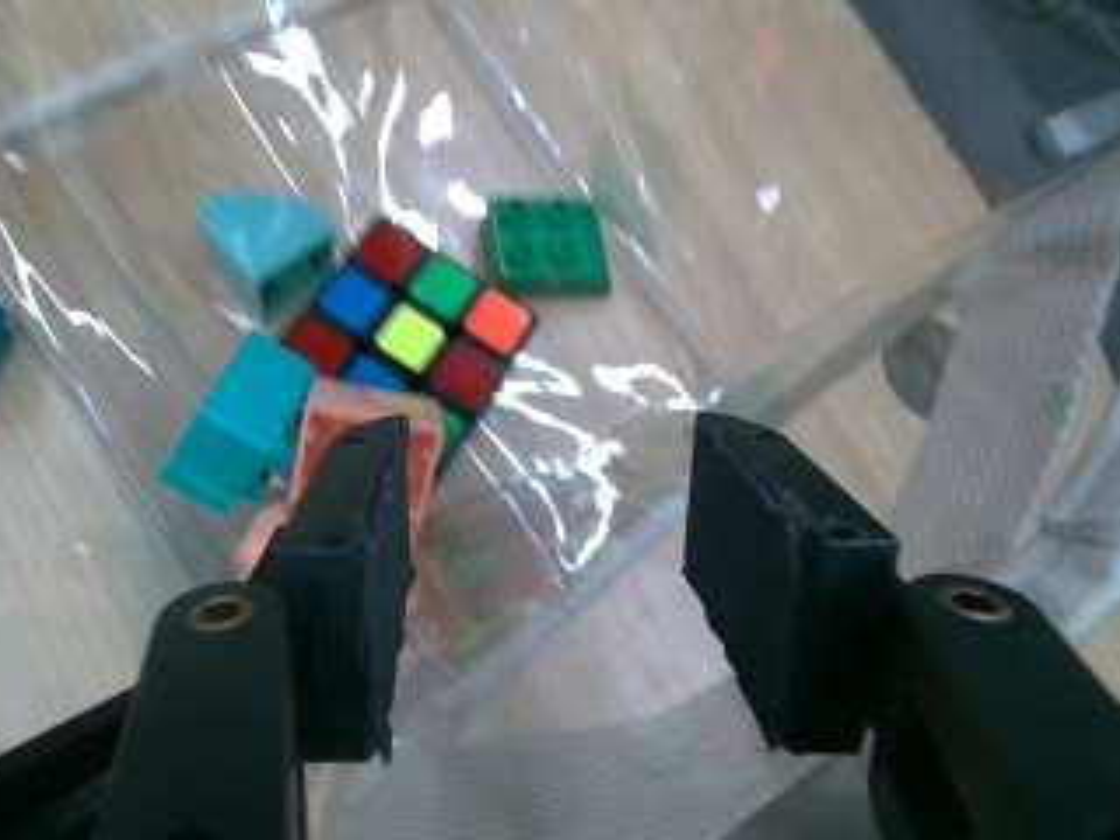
Between the green brick at 547,243 and the colour cube at 414,327, the one that lies farther from the camera is the green brick.
To grasp the green brick at 547,243, the gripper must open about 44 millimetres.
The estimated distance from the colour cube at 414,327 to the salmon brick at 341,400 is 35 millimetres.
